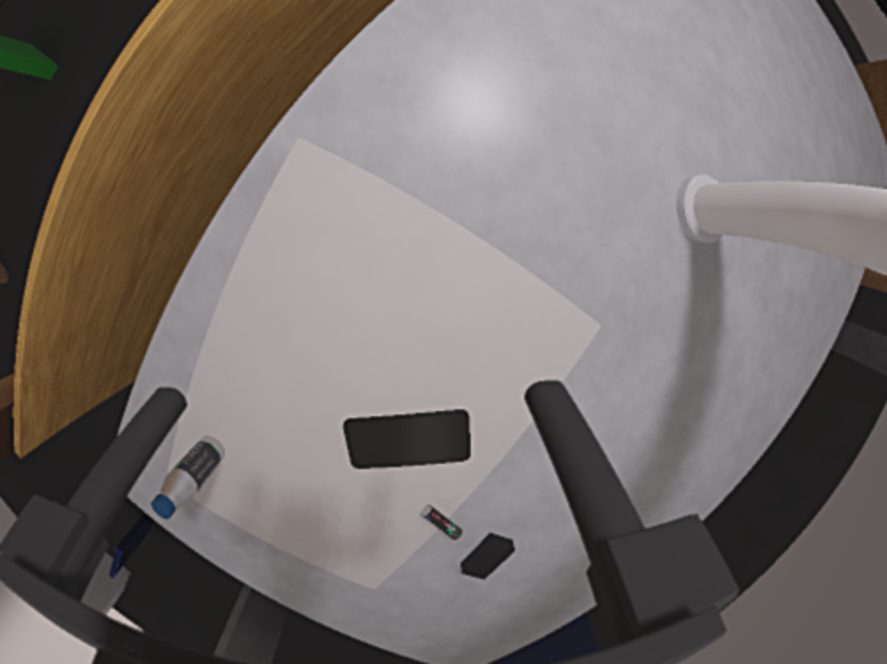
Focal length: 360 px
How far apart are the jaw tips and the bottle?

Looks like 40.2 cm.

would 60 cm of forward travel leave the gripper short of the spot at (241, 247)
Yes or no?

No.

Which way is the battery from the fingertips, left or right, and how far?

Roughly 7.5 cm to the right for the battery.

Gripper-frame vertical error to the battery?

Nudge it 37.7 cm down.

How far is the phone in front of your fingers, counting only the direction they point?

24.9 cm in the pointing direction.

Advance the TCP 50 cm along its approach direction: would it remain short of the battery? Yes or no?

No.

